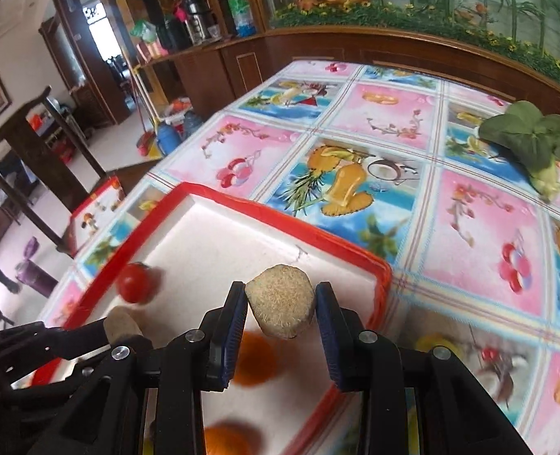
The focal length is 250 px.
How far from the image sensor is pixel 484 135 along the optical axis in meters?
0.21

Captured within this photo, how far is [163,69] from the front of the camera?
1504 mm

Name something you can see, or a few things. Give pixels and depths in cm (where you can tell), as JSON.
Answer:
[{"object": "leafy green vegetable", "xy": [530, 140]}, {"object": "flowered tablecloth", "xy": [477, 228], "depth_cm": 16.4}, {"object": "red-rimmed white tray", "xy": [285, 218], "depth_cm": 17.2}, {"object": "red tomato", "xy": [136, 282], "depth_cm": 17.0}, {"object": "tan rounded chunk", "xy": [281, 302], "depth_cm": 10.6}]

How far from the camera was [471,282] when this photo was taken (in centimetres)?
14.1

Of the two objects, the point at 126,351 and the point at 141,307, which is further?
the point at 141,307

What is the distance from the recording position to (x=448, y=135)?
9.39 inches

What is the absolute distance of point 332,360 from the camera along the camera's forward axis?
7.4cm

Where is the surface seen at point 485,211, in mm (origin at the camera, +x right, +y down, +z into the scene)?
(185, -13, 170)

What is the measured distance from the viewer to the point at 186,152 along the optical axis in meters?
0.29

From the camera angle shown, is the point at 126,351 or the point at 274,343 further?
the point at 274,343

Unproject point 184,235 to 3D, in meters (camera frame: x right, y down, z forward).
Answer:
(-0.087, 0.007, 0.218)

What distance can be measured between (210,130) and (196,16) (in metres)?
1.48

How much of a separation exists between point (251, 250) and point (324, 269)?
0.06 metres

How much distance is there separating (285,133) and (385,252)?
189mm

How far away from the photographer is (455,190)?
0.19 metres

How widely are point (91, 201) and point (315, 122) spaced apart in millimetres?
869

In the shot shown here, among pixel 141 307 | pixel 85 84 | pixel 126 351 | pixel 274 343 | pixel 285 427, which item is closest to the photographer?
pixel 126 351

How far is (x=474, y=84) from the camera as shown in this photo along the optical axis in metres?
0.66
